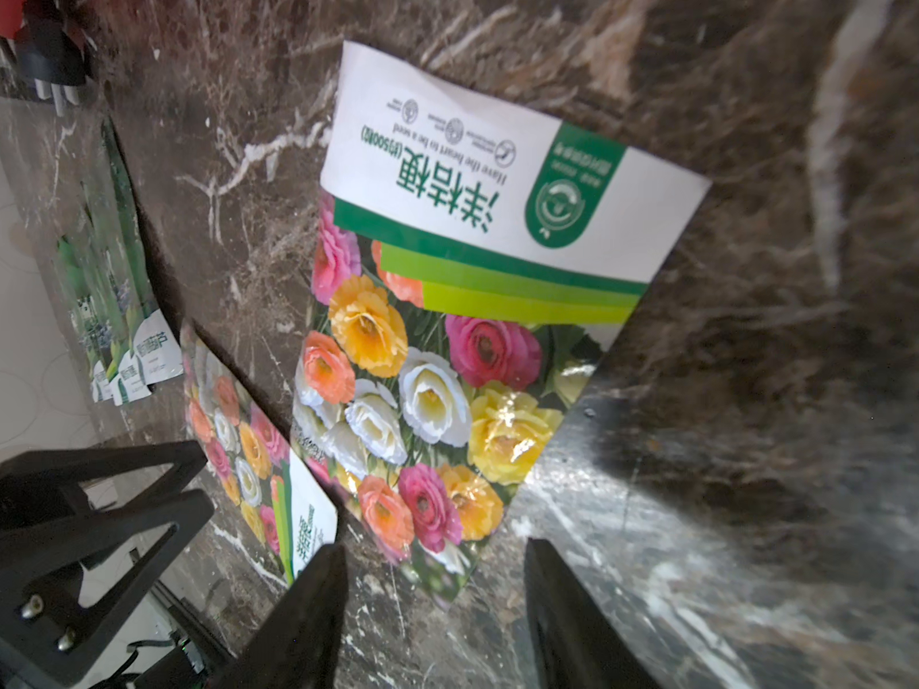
the glossy multicoloured flower-print seed packet seen at (499, 233) forward offset from the gripper tips along the gripper's axis - 4.7cm
in-plane offset from the gripper axis to the glossy multicoloured flower-print seed packet seen at (499, 233) - right: 1.8cm, then up: 6.5cm
